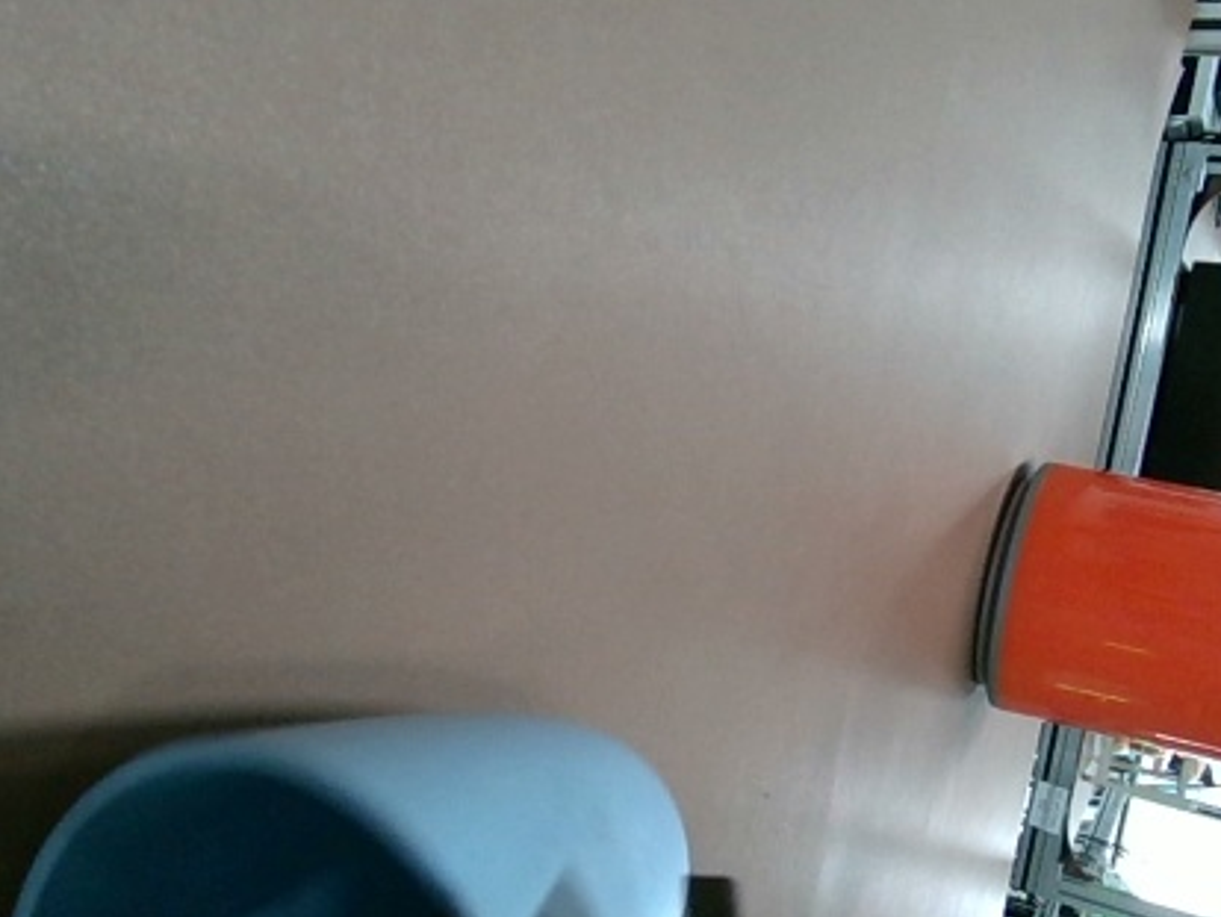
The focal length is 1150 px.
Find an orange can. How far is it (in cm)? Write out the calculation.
Pixel: (1151, 611)
Opposite edges: (1131, 736), (1184, 488)
Size in pixels = √((1184 − 1131)² + (736 − 488)²) = 254 px
Actual size ≈ 16.5 cm
Distance = focal length × actual size ÷ size in pixels = 1150 × 16.5 ÷ 254 = 74.7 cm
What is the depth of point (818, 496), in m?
0.423
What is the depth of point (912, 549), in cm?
56.7
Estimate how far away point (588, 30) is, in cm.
23.3
